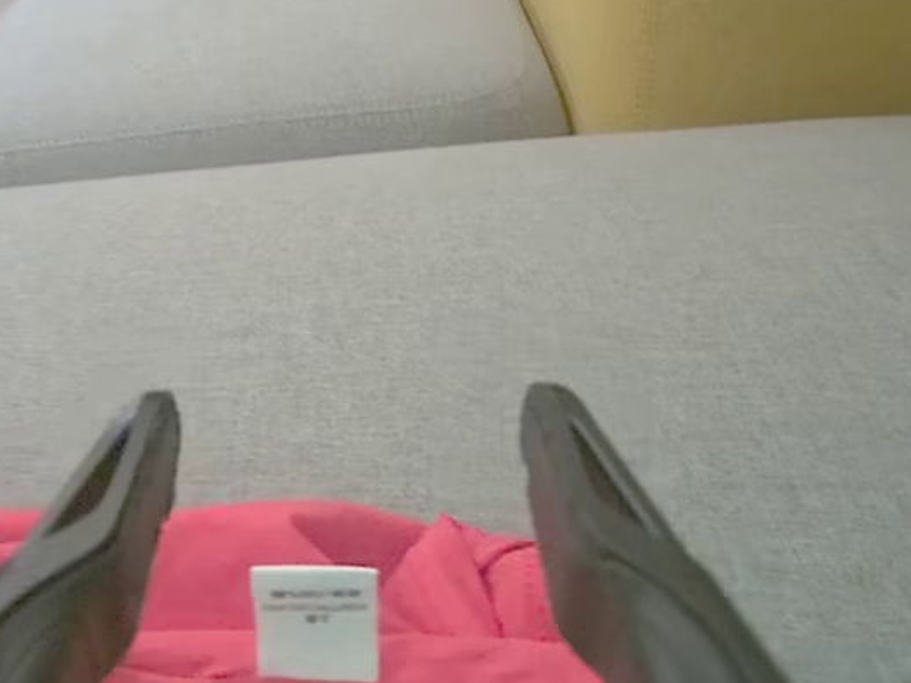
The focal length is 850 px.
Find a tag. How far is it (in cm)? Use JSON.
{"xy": [313, 623], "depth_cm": 18.4}
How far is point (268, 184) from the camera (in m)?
0.449
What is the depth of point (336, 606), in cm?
18.1
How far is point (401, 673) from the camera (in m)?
0.189
